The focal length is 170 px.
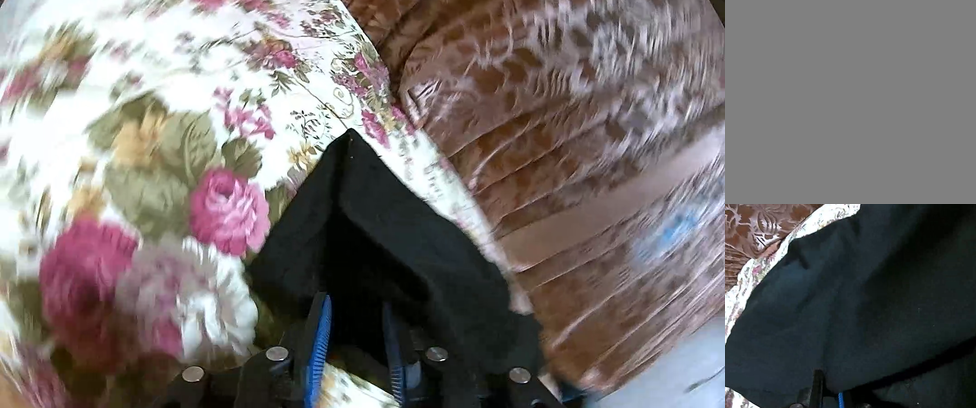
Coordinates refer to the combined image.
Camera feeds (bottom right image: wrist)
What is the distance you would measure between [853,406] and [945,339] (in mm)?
61

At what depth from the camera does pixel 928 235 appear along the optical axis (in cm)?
11.4

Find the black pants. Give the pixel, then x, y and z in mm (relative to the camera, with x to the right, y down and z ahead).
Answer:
(898, 281), at (34, -18, 116)

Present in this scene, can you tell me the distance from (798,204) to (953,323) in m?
0.501

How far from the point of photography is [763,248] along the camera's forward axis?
0.476 meters

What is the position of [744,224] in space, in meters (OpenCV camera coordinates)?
(-0.318, -0.272, 0.414)

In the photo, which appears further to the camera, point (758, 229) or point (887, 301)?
point (758, 229)

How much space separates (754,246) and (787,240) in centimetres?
13.6

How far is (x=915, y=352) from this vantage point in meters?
0.088

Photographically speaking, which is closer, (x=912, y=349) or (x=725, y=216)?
(x=912, y=349)

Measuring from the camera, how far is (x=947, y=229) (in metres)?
0.109

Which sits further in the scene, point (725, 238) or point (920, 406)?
point (725, 238)

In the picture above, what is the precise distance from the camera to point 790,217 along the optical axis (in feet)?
1.447

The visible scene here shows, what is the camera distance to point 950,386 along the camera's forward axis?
0.074m

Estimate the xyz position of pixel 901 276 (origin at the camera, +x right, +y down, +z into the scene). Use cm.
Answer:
(3.7, -2.2, 11.7)

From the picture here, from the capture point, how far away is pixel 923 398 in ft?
0.258

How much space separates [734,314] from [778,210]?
40.6 centimetres

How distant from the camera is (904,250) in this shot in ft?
0.394
